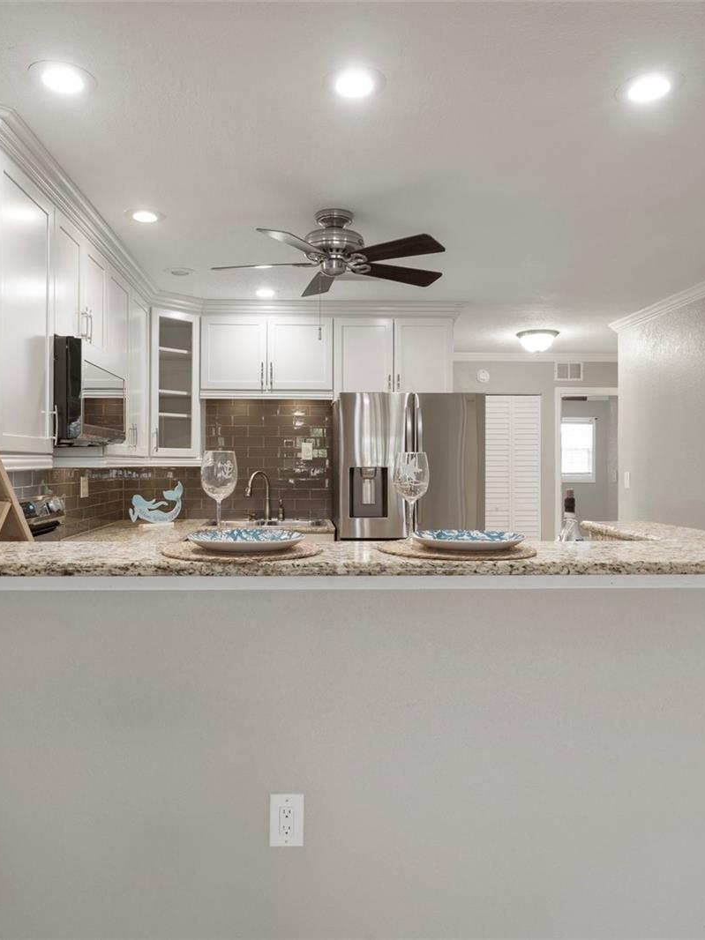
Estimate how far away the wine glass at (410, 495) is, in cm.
164.0
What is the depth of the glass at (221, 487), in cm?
163.8
